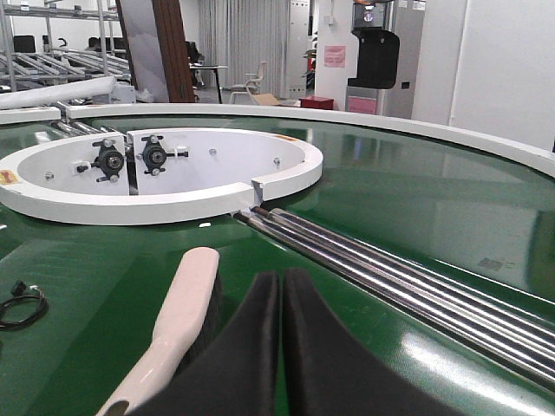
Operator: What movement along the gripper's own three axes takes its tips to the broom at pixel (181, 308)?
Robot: Left by 7.5 centimetres, then down by 13.8 centimetres, then forward by 18.6 centimetres
